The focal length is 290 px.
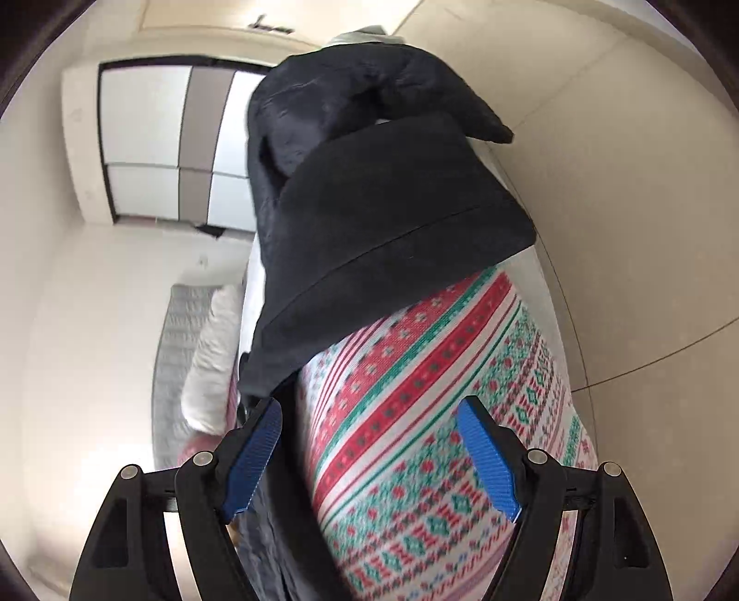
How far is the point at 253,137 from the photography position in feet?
0.982

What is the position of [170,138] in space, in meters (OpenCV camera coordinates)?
(-1.517, -1.356, 1.372)

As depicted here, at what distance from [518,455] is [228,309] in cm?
169.8

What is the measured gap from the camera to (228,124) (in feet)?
4.704

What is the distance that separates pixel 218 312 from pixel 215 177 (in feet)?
4.007

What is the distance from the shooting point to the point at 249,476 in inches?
2.81

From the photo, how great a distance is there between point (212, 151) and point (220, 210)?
2.143 ft

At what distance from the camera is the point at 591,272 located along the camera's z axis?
1.196 ft

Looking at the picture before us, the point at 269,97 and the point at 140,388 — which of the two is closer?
the point at 269,97

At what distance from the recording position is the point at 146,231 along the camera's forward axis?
2.094 metres

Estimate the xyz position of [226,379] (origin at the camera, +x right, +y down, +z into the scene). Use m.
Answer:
(-0.840, 0.337, 1.443)

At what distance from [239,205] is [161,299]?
3.538 feet

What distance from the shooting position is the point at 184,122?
129.4 cm

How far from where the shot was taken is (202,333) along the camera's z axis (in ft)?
4.856

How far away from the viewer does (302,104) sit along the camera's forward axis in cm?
22.6

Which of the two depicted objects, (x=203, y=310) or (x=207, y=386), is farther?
(x=203, y=310)

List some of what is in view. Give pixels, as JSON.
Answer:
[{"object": "patterned bedspread", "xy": [439, 439]}]

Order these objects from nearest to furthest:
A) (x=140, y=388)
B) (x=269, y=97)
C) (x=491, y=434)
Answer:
(x=491, y=434), (x=269, y=97), (x=140, y=388)
